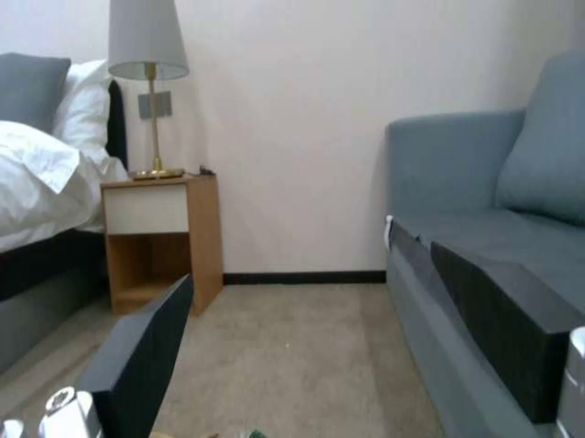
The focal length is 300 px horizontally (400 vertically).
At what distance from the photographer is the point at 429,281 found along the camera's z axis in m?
0.629

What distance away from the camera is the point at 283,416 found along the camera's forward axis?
2.358ft

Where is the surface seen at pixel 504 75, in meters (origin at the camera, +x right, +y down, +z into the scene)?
(0.903, -0.447, 1.270)

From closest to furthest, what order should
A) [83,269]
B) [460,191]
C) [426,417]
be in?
[426,417] < [460,191] < [83,269]

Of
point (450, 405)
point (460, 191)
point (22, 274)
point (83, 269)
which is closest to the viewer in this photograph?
point (450, 405)

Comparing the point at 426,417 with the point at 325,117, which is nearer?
the point at 426,417

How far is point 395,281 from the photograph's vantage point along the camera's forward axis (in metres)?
1.076

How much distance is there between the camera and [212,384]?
0.837 metres

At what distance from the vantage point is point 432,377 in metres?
0.639

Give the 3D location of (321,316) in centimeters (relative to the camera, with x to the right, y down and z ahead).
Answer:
(11.0, 29.6, 116.3)

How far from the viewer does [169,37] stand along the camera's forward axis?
1.192 m

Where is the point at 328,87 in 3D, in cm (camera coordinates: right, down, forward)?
(16.2, -43.4, 136.2)

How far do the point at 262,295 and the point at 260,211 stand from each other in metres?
0.306

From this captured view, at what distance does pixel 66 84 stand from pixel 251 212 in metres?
0.912

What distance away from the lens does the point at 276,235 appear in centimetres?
145.9

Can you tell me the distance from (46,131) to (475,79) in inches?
70.80

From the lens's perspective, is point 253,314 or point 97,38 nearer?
point 253,314

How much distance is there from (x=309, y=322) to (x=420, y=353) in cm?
45.2

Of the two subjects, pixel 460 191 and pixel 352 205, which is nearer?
pixel 460 191

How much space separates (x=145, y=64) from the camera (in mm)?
1200

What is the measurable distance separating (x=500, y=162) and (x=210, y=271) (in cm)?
122.0

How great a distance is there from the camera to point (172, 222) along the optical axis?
3.876 ft

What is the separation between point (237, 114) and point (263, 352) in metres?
0.855
